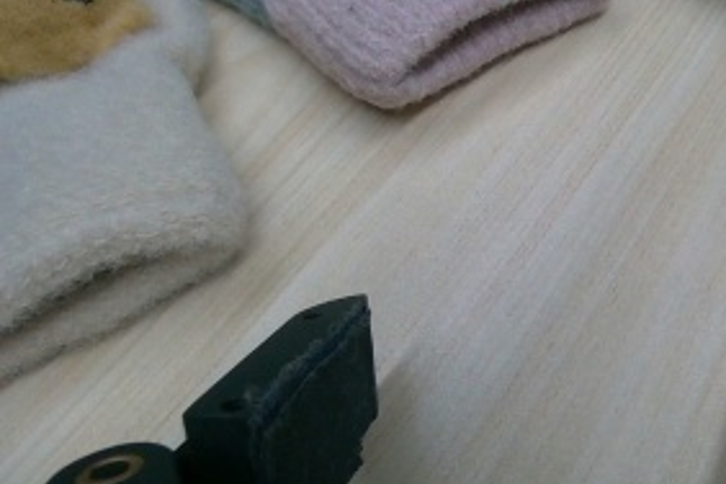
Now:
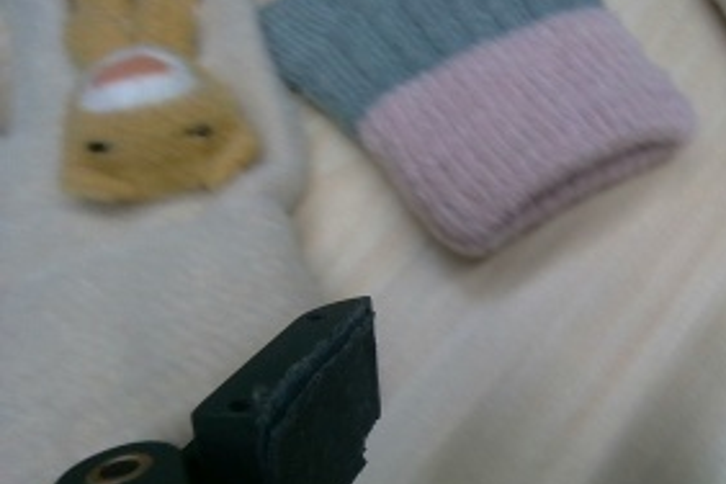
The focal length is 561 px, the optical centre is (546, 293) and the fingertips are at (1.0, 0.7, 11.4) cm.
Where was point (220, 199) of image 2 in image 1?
[112, 73]
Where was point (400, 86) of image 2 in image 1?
out of view
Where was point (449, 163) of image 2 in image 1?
[357, 6]
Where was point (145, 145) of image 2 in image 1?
[13, 5]
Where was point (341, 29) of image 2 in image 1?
out of view
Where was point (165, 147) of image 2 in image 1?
[38, 9]
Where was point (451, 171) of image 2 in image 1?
[360, 12]
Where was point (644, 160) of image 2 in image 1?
[569, 14]
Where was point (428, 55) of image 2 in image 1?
out of view
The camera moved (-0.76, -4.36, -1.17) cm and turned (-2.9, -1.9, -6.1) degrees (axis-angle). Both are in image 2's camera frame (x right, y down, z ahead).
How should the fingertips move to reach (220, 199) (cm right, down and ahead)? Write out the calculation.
Match in image 1: (112, 73)
Lens distortion: small
Without the rotation = (112, 73) rotated by (2.9, 1.9, 6.1) degrees = (158, 1)
Shift in y = 1 - 199 = -198 px
Pixels from centre = 1 - 293 = -292 px
Depth = (focal length * move down - pixels from centre * move ahead) / shift = (561 * (-4.36) - (-292) * (-1.17)) / (-198) = (-2445.96 - 341.64) / (-198) = -2787.6 / (-198) = 14.1 cm
Right of the camera = (x - centre x) * depth / focal length = (220 - 546) * 14.1 / 561 = -8.2 cm
Down from the camera = (y - centre y) * depth / focal length = (199 - 293) * 14.1 / 561 = -2.4 cm
Offset = (right, down, depth) - fingertips = (-8.2, -2.4, 14.1) - (1.0, 0.7, 11.4) = (-9.2, -3.1, 2.7) cm
Would closing now pinch that exact spot? no
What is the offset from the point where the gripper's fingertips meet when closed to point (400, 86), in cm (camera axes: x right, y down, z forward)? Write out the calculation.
Match in image 1: out of view, so can't triangulate
Depth ≈ 15.1 cm
Right of the camera = (x - centre x) * depth / focal length = (400 - 546) * 15.1 / 561 = -3.9 cm
Down from the camera = (y - centre y) * depth / focal length = (86 - 293) * 15.1 / 561 = -5.6 cm
Offset = (right, down, depth) - fingertips = (-3.9, -5.6, 15.1) - (1.0, 0.7, 11.4) = (-4.9, -6.3, 3.7) cm
Would closing now pinch that exact spot? no
